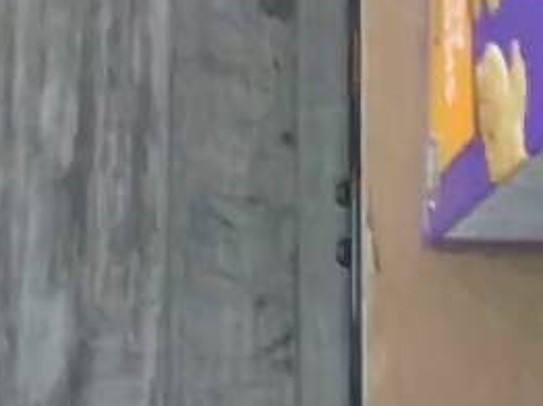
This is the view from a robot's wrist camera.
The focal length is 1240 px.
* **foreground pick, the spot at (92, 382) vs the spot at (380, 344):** The spot at (380, 344).
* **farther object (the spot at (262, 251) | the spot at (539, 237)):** The spot at (262, 251).
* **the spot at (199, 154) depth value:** 46.7 cm.
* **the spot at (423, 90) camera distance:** 40.5 cm.
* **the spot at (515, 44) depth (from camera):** 27.4 cm.
